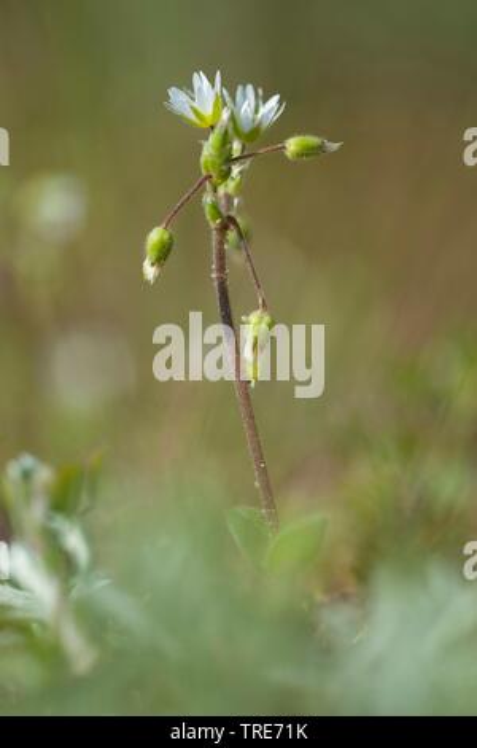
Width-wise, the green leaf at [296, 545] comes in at 0.6 cm.
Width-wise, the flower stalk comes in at 3.1 cm.
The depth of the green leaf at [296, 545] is 21.7 cm.
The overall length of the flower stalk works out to 7.1 cm.
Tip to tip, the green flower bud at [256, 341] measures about 1.2 cm.
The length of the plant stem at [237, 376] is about 4.8 cm.
